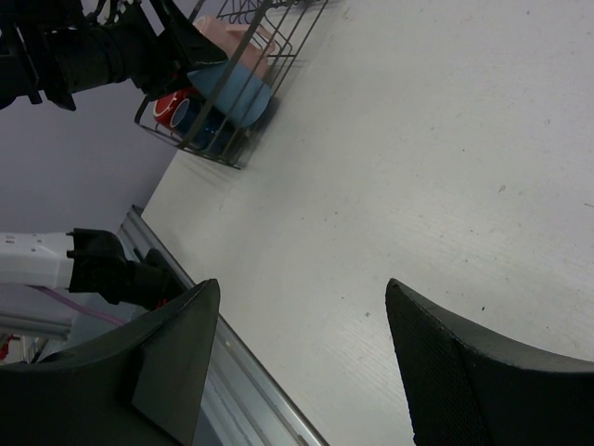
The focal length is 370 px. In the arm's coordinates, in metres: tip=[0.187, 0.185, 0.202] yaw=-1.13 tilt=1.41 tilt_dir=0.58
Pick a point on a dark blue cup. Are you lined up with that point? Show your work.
Dark blue cup: pixel (184, 116)
Going straight down, the gripper lands at: (465, 340)
Gap right in the picture ≈ -0.292 m
Gap up in the picture ≈ 0.332 m
Picture right, in the arm's axes = (cos(yaw), sin(yaw)) = (cos(-1.13), sin(-1.13)) = (0.427, -0.904)
Picture up, in the arm's axes = (-sin(yaw), cos(yaw)) = (0.904, 0.427)
Move = gap right × picture right + gap up × picture up = -0.292 × (0.427, -0.904) + 0.332 × (0.904, 0.427) = (0.175, 0.406) m
Target = tip + move = (0.187, 0.185) + (0.175, 0.406) = (0.362, 0.591) m
Distance to move = √(0.175² + 0.406²) = 0.442 m
Lined up (within 0.02 m)? 0.442 ≥ 0.02, so no
